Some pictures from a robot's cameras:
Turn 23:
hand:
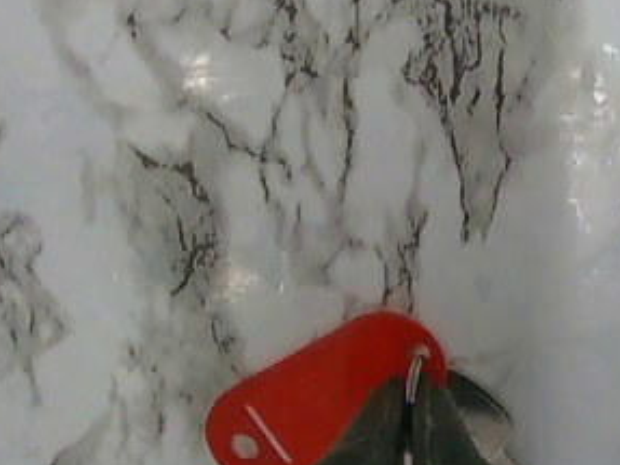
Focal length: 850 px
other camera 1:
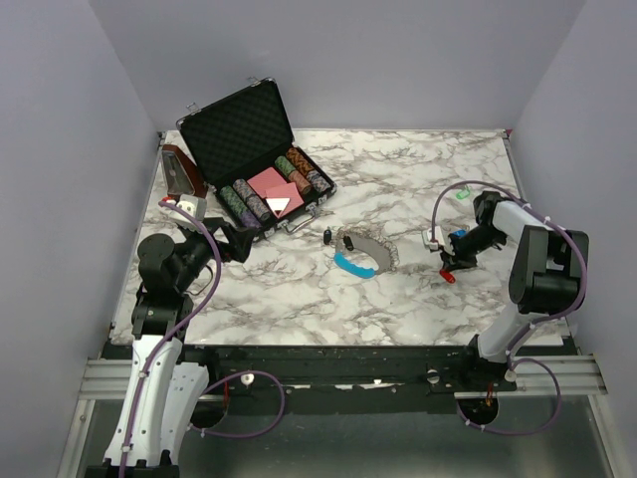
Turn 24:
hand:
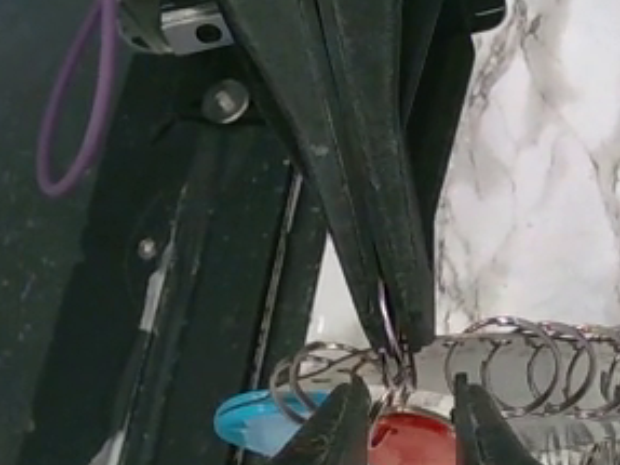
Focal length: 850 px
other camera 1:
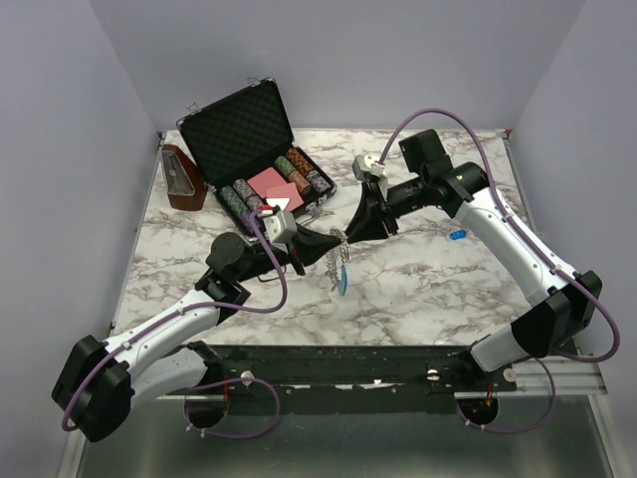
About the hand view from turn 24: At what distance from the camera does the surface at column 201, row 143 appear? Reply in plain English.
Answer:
Somewhere near 21.2 inches.
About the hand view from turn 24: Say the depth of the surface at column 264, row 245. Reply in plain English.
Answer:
About 19.6 inches.
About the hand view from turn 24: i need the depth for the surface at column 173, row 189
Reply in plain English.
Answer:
I'd estimate 20.9 inches.
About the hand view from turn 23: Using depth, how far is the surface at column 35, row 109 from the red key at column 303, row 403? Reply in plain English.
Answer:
Around 2.7 inches, point to point.
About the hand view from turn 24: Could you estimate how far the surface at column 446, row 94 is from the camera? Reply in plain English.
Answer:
7.3 inches or so.
